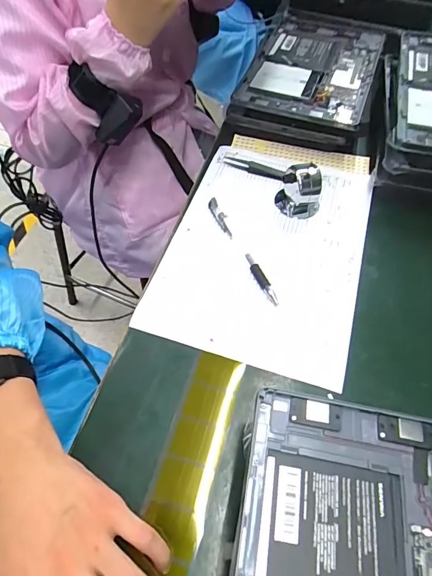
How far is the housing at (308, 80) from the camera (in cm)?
56.2
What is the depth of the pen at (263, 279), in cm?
41.3
